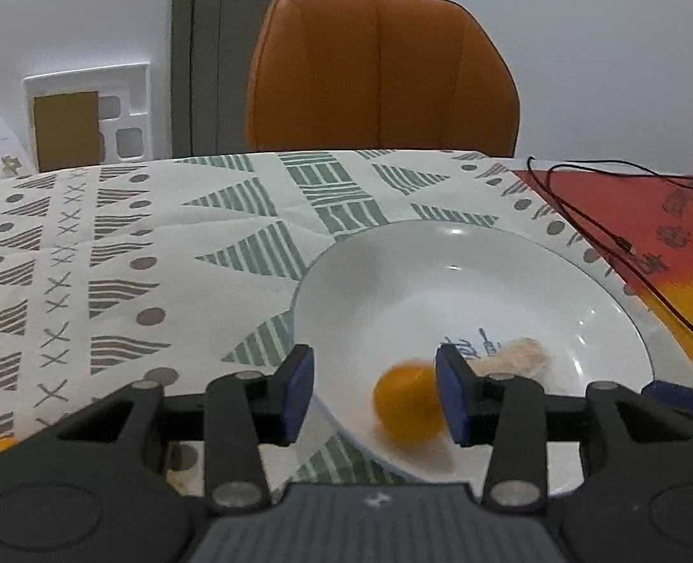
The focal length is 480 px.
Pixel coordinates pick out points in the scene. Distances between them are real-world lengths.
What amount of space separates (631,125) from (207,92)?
4.325 feet

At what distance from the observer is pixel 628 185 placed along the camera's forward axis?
0.55 metres

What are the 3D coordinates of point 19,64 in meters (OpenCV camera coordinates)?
(-1.125, -0.695, 1.192)

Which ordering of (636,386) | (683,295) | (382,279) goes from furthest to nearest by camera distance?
(683,295)
(382,279)
(636,386)

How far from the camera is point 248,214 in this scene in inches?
14.46

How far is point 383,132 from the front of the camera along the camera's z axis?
758 millimetres

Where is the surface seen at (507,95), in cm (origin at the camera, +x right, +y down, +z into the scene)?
(27.2, -31.5, 72.9)

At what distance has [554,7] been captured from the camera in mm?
951

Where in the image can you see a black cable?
(624,244)

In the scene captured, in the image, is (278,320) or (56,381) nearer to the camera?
(56,381)

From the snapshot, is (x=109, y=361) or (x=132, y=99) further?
(x=132, y=99)

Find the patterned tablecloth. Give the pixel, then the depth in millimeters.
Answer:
(64,264), 292 millimeters

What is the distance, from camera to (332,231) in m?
0.36

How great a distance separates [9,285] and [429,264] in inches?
11.61

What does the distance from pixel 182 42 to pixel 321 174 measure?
4.136 ft

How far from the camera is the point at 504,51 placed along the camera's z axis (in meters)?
1.17

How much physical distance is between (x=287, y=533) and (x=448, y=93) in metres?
0.80

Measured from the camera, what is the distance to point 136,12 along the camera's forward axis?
124.7 cm

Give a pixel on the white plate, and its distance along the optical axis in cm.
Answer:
(606, 302), 27.5 cm

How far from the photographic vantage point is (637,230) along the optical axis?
446 mm
